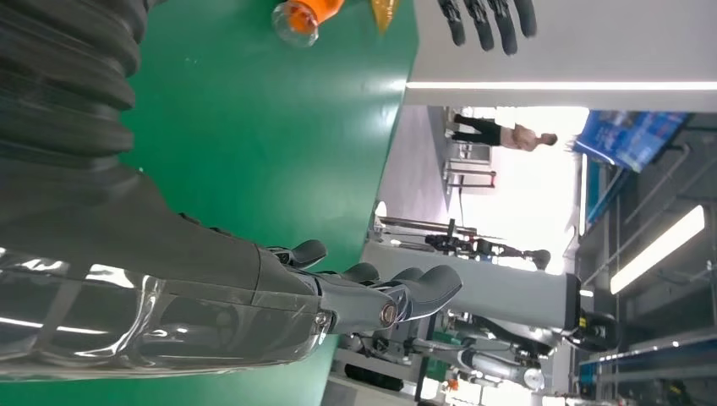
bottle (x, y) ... [306, 16]
